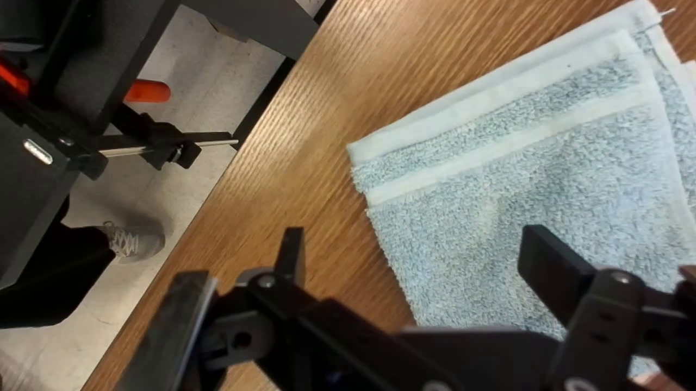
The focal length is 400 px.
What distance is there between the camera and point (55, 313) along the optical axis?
2.577 ft

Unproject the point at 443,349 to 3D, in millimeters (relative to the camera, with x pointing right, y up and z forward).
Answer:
(21, -34, 88)

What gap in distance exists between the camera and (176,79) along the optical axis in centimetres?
103.0

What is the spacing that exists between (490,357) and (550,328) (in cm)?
18.6

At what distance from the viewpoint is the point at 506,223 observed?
0.238 m

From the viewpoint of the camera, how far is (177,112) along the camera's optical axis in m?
1.046

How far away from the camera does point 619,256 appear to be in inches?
8.97

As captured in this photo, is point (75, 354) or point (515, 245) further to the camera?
point (75, 354)

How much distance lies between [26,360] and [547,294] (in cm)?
161.4

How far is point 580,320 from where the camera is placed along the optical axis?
88 millimetres

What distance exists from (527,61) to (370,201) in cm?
11.8

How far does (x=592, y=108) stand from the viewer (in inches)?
8.56

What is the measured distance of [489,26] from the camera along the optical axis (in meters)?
0.220

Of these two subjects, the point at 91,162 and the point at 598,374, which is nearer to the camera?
the point at 598,374

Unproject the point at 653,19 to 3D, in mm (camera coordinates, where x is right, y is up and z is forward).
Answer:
(154, 90, 203)

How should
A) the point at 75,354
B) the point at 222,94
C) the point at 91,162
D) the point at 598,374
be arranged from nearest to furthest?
1. the point at 598,374
2. the point at 91,162
3. the point at 222,94
4. the point at 75,354

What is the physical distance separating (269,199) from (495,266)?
0.485ft

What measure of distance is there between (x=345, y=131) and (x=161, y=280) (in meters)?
0.169

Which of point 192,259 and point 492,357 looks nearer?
point 492,357

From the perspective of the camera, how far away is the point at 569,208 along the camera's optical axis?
0.230 meters

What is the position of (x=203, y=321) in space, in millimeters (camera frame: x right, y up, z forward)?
(-36, -30, 98)

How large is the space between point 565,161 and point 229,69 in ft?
3.084

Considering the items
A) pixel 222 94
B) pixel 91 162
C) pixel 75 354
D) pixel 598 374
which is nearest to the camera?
pixel 598 374
